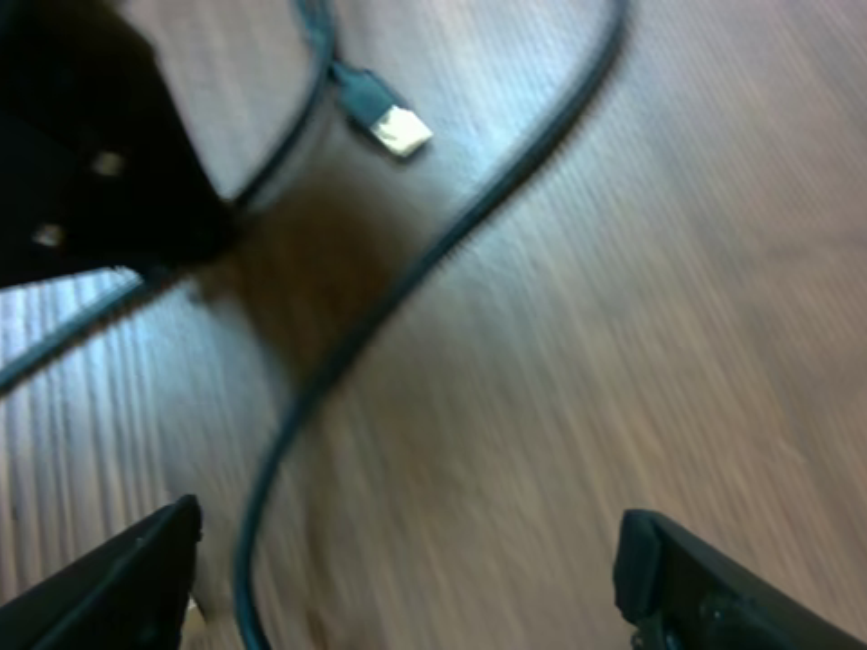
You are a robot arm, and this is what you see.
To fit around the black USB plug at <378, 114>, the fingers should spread 0.6in.
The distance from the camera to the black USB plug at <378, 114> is 7.3in.
